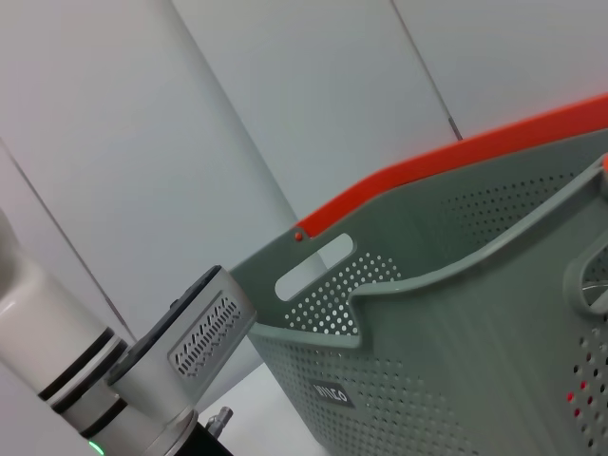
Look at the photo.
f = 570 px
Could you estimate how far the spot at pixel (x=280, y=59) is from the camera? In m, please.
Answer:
Close to 0.720 m.
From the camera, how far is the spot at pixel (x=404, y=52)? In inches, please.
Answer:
Roughly 22.4 in.
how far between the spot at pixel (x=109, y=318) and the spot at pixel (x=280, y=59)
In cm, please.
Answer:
~42.6 cm
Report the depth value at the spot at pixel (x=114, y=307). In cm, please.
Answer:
Estimated at 81.3 cm.
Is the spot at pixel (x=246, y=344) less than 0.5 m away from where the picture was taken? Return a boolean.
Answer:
false
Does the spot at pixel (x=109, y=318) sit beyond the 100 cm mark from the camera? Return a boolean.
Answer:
false
